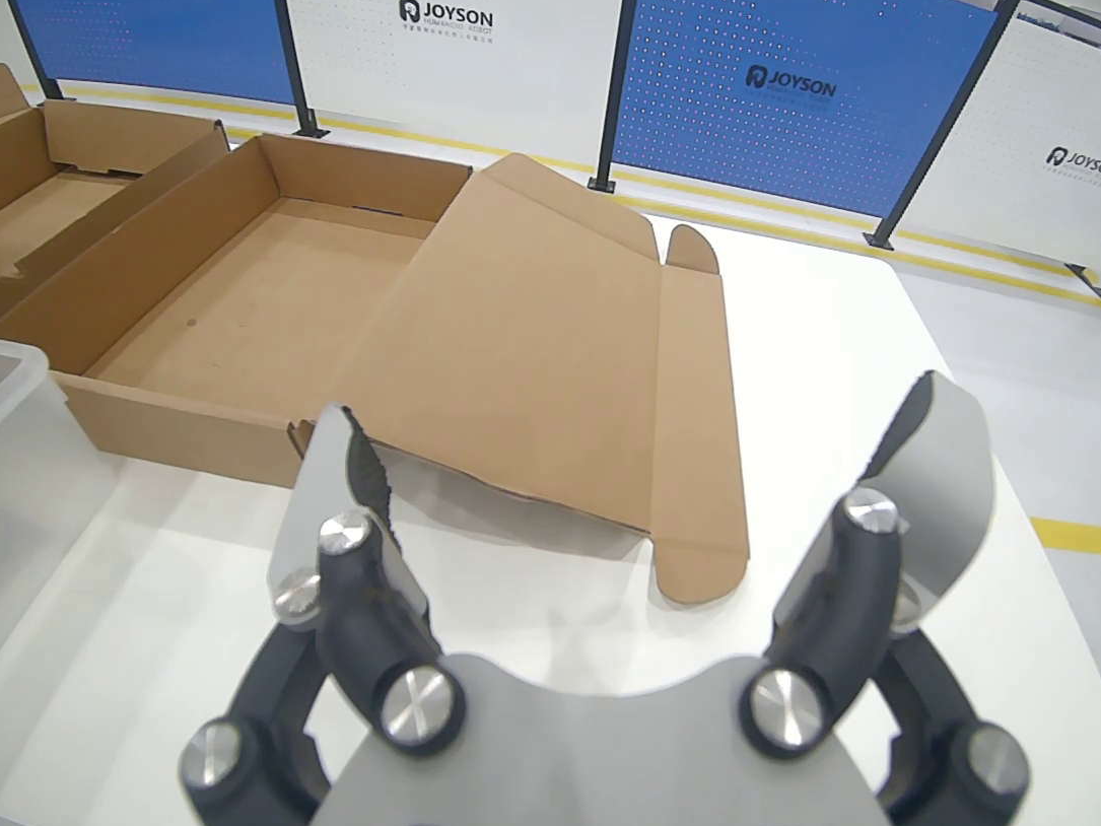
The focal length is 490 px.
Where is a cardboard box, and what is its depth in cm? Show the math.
Position in the image: (520, 343)
Opposite edges: (95, 245), (734, 414)
Size in the image = √((734 - 95)² + (414 - 245)²) = 661 px
Actual size ≈ 48.2 cm
Depth = focal length · actual size / size in the image = 490 · 48.2 / 661 = 35.7 cm
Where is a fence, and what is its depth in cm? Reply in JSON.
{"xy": [944, 97], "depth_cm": 201.0}
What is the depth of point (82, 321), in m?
0.31
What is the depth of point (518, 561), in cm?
28.1
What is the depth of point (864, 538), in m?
0.07
